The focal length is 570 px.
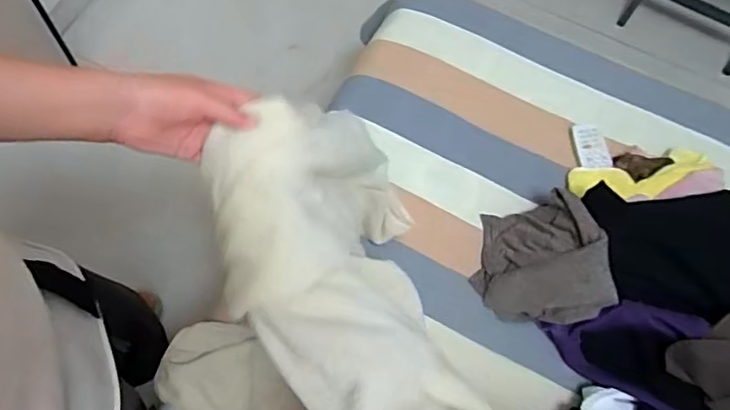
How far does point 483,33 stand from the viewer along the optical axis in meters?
1.03

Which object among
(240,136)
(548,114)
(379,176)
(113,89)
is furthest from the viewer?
(548,114)

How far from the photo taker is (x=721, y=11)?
161.3 cm

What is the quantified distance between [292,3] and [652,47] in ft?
3.46

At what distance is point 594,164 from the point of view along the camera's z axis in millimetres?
957

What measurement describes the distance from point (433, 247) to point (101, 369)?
21.97 inches

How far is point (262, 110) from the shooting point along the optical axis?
0.48 m

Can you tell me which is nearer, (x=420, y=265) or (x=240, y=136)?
(x=240, y=136)

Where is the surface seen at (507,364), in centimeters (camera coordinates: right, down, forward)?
(20.1, 22.6, 83.8)

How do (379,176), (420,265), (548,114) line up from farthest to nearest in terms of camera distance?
(548,114)
(420,265)
(379,176)

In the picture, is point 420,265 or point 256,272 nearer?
point 256,272

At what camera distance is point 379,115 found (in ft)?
3.14

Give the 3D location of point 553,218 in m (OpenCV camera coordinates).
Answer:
(0.271, 0.019, 0.856)

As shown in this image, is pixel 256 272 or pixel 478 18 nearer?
pixel 256 272

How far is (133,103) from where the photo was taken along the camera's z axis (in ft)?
1.41

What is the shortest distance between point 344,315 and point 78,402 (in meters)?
0.21

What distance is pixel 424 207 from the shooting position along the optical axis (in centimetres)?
90.2

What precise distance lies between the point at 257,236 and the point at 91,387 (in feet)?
0.55

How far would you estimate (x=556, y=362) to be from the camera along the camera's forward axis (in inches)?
33.67

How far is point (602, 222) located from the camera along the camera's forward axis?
2.765 ft

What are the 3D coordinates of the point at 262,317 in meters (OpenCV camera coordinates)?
(-0.083, 0.090, 0.454)

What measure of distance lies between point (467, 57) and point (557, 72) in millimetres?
159

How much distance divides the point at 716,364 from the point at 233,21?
135.5 cm
